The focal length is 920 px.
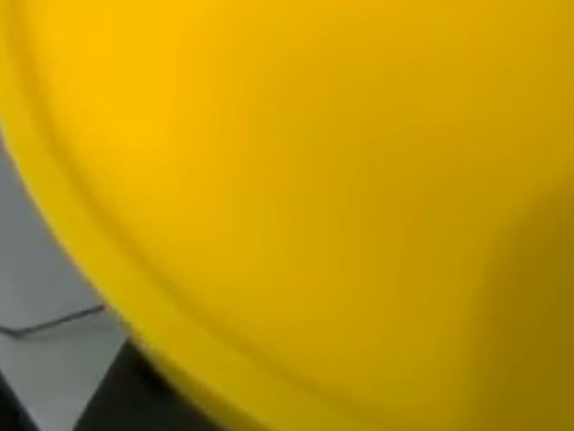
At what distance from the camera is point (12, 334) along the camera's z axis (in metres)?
1.341

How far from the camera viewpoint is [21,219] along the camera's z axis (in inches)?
56.60

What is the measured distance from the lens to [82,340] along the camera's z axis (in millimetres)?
1314

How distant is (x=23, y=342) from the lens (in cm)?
133.7
